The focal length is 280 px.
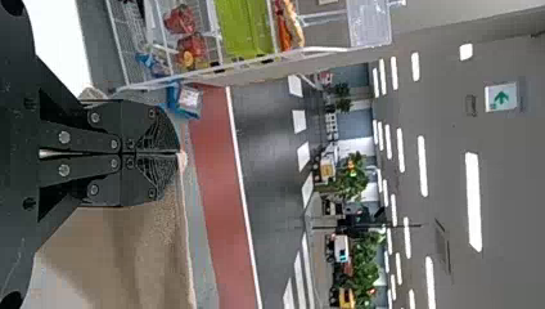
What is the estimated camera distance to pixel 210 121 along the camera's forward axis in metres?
2.583

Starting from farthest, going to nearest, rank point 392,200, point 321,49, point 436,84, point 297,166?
point 392,200
point 297,166
point 436,84
point 321,49

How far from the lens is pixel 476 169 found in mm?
3412

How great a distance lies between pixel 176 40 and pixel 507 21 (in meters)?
2.015

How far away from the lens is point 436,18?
5.431 feet

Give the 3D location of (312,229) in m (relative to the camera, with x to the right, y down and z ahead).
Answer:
(0.977, 1.852, 6.748)

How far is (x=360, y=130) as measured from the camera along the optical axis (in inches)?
407.83

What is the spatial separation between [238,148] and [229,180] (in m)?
0.484

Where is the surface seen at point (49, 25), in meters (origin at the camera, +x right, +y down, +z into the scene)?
(-0.934, -0.536, 1.153)

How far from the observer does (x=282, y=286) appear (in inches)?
168.54

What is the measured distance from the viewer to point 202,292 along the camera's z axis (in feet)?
6.968

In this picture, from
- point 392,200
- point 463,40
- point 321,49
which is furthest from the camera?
point 392,200

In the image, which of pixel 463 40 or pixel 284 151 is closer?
pixel 463 40

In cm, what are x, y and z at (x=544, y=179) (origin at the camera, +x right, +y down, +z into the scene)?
(223.0, 21.5, 226.5)

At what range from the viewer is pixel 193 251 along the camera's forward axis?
205.6 cm

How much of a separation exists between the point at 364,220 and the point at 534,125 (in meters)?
4.608

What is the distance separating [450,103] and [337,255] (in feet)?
20.305

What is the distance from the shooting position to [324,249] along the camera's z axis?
907.4cm

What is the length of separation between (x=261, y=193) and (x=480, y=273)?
3070 mm

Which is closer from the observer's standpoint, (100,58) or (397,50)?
(100,58)

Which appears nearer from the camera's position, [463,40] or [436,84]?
[463,40]

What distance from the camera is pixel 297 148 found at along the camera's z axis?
22.211 feet

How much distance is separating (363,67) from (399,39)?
29.413ft
